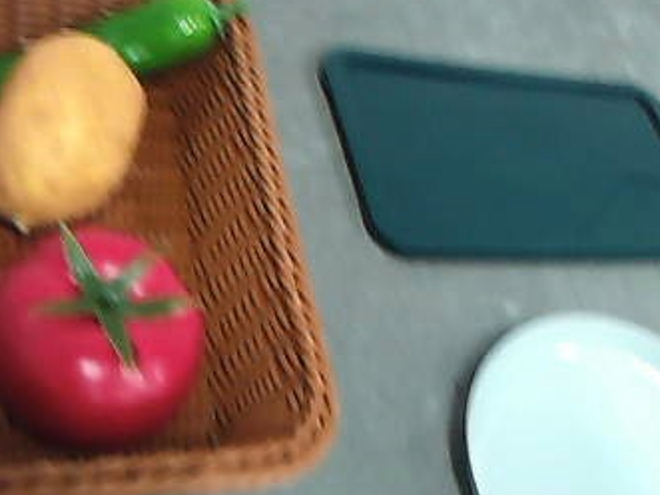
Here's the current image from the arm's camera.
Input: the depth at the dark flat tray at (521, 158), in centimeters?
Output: 58.4 cm
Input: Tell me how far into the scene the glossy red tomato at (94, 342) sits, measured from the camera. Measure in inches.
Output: 12.4 in
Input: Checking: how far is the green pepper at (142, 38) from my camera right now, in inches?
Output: 16.9 in
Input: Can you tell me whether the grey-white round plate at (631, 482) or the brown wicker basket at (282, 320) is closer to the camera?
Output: the brown wicker basket
